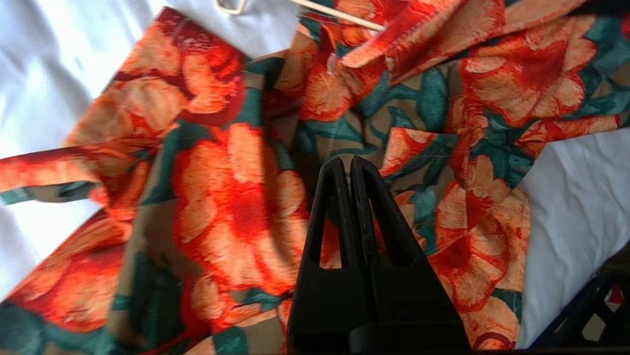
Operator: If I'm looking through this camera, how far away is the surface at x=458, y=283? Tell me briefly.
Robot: In camera coordinates, the surface at x=458, y=283 has a depth of 11.7 in.
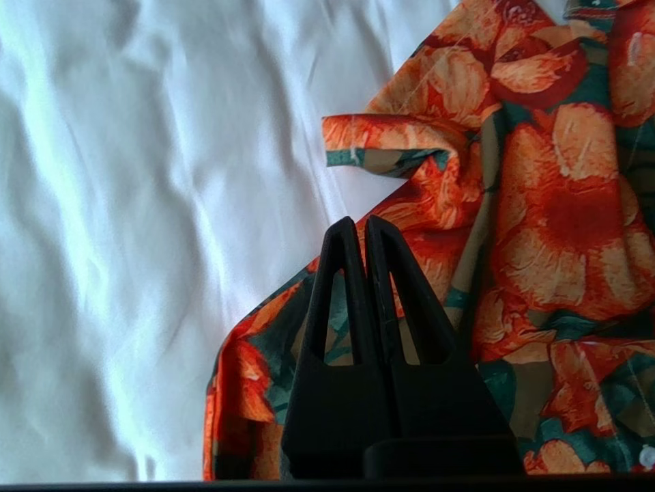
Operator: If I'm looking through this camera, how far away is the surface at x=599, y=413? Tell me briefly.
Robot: In camera coordinates, the surface at x=599, y=413 has a depth of 10.4 in.
